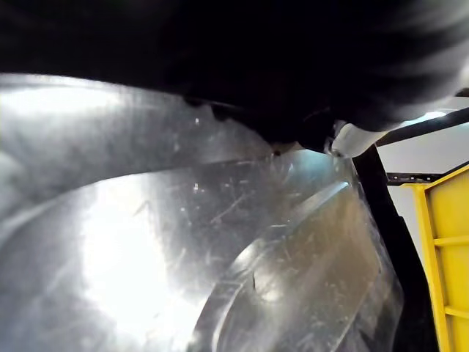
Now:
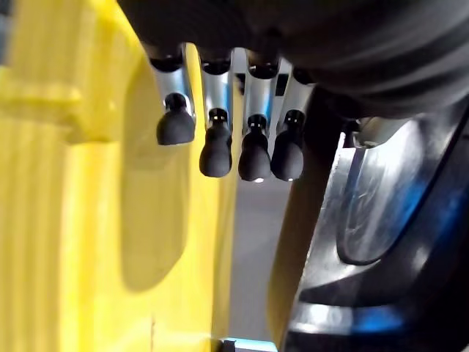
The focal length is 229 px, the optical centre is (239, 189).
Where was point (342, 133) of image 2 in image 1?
moved
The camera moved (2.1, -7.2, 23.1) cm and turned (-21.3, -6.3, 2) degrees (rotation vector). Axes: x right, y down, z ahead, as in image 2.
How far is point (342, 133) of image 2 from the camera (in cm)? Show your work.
In image 1: it moved, so can't triangulate
Depth ≈ 11.4 cm
